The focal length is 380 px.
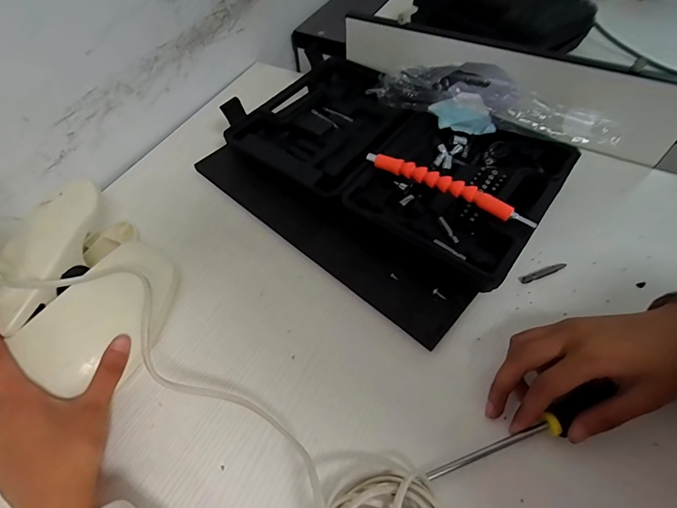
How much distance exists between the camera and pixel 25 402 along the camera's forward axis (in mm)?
258

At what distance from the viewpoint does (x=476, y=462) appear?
0.27m

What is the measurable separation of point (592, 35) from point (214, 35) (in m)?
0.55

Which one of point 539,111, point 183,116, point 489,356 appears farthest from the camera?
point 183,116

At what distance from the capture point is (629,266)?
0.36 metres

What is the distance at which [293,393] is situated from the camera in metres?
0.31

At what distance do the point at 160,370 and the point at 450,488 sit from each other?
0.24 metres

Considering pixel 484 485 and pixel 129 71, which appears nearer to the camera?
pixel 484 485

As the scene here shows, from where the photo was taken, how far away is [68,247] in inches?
12.41

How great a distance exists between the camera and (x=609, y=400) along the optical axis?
0.26 m

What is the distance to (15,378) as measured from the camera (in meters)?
0.27

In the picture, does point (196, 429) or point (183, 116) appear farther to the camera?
point (183, 116)

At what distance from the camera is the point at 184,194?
0.43 meters

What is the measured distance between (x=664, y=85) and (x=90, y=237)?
59.3 centimetres

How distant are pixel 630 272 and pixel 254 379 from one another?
1.172 ft

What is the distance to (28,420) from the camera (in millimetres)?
252

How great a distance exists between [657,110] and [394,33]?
11.45 inches

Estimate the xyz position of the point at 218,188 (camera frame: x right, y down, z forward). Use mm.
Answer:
(-138, -75, 437)

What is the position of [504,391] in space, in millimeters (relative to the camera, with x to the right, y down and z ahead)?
(123, 102, 282)

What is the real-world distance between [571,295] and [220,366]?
1.047ft

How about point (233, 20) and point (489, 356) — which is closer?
point (489, 356)

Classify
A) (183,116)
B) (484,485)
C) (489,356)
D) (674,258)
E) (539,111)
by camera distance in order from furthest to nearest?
(183,116)
(539,111)
(674,258)
(489,356)
(484,485)

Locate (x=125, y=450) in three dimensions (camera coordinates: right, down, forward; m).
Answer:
(-0.160, 0.148, 0.286)
